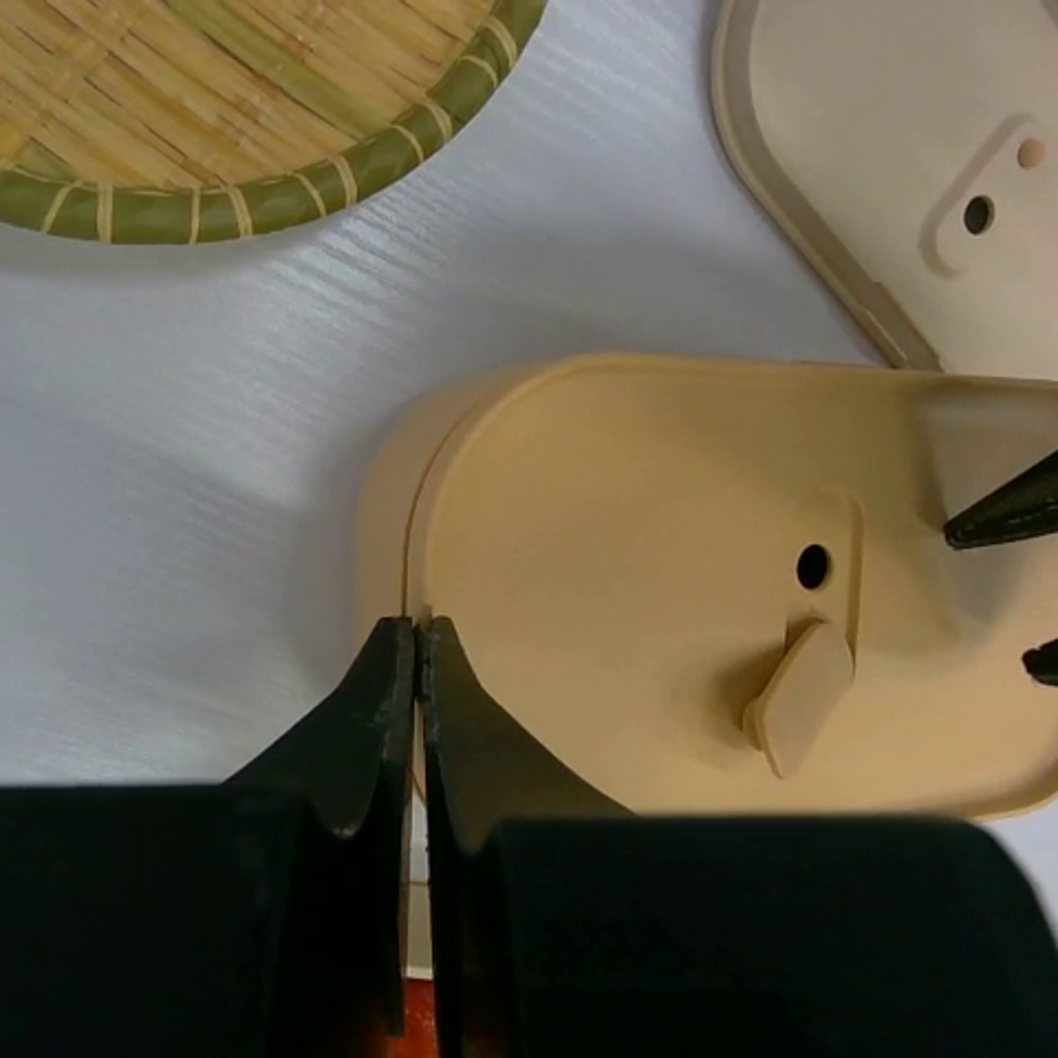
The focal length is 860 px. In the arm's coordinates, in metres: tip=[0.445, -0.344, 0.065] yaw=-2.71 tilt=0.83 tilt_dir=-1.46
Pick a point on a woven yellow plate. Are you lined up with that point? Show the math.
Woven yellow plate: at (80, 120)
Where the gripper would land, going straight down: (349, 599)
Offset right in the image ~ -0.052 m
Offset up in the image ~ 0.091 m
Image right, in the arm's axes = (cos(yaw), sin(yaw)) = (cos(-2.71), sin(-2.71)) = (-0.908, -0.418)
Image up, in the arm's axes = (-sin(yaw), cos(yaw)) = (0.418, -0.908)
Move = offset right * image right + offset up * image up = -0.052 * (-0.908, -0.418) + 0.091 * (0.418, -0.908) = (0.085, -0.061) m
New position = tip + move = (0.445, -0.344) + (0.085, -0.061) = (0.530, -0.405) m
Distance to move = sqrt(0.085**2 + (-0.061)**2) = 0.105 m
Lined up (within 0.02 m)? 0.105 >= 0.02, so no
